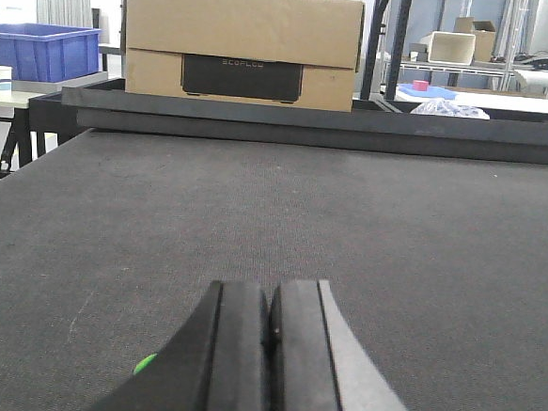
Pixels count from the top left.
[INFO] the conveyor at (254, 209) range from camera: 61 cm
[INFO] the cardboard box at (244, 44) range from camera: 88 cm
[INFO] pixel (211, 163) range from camera: 78 cm
[INFO] pixel (434, 241) range from camera: 57 cm
[INFO] the blue bin at (36, 53) range from camera: 135 cm
